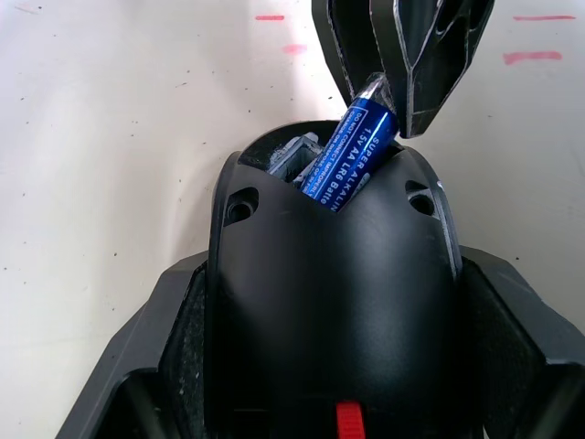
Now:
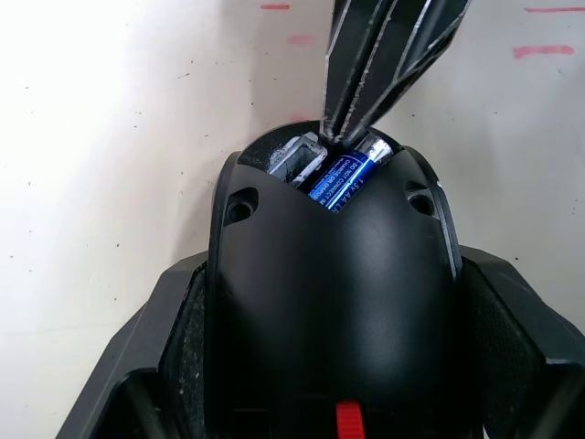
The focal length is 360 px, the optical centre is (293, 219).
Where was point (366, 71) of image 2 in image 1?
moved
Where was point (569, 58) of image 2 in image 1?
[559, 63]
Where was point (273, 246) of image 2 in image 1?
[275, 248]
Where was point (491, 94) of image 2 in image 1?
[484, 98]
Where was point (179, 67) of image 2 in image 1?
[176, 76]
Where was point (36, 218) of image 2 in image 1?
[30, 228]
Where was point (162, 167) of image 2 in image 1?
[159, 175]
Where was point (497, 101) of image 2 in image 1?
[491, 105]
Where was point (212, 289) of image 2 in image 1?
on the gripper
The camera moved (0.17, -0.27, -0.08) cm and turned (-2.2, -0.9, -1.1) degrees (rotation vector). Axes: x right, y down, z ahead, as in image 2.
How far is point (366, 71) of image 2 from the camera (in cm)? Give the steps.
Same point in image 1: it moved, so can't triangulate
Estimated depth ≈ 8.6 cm
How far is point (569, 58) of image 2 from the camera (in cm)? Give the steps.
Same point in image 1: (559, 63)
Lens distortion: too large to triangulate
Estimated depth ≈ 13.0 cm
